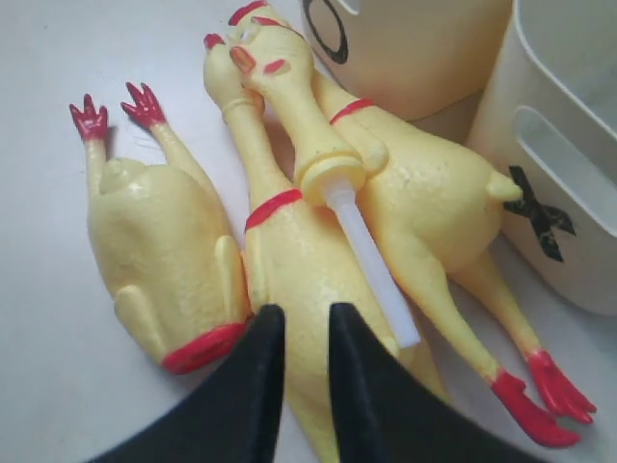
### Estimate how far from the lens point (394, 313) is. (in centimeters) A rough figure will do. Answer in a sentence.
Point (394, 313) lies at roughly 23 cm from the camera.

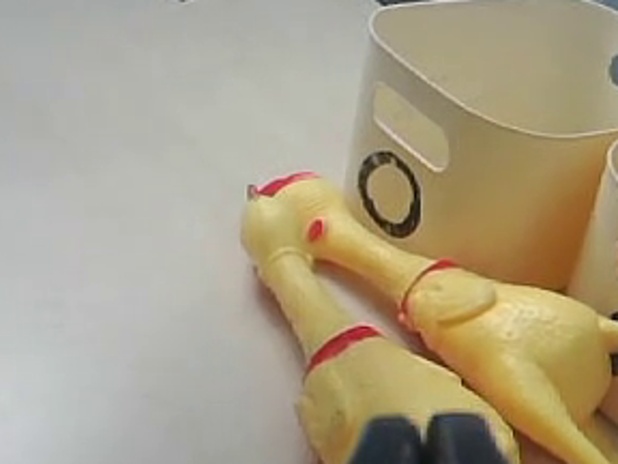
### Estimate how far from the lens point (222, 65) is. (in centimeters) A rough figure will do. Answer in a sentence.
Point (222, 65) lies at roughly 91 cm from the camera.

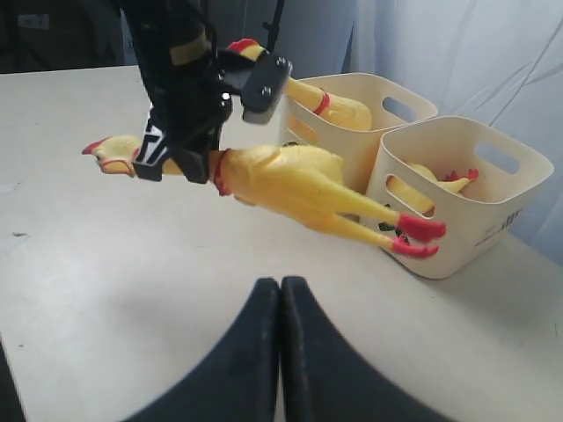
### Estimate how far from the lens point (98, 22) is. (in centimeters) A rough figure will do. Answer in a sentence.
Point (98, 22) lies at roughly 180 cm from the camera.

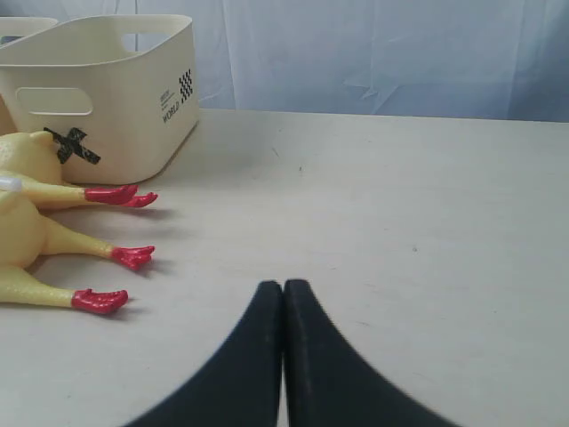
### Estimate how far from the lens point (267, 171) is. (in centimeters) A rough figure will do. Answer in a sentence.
Point (267, 171) lies at roughly 52 cm from the camera.

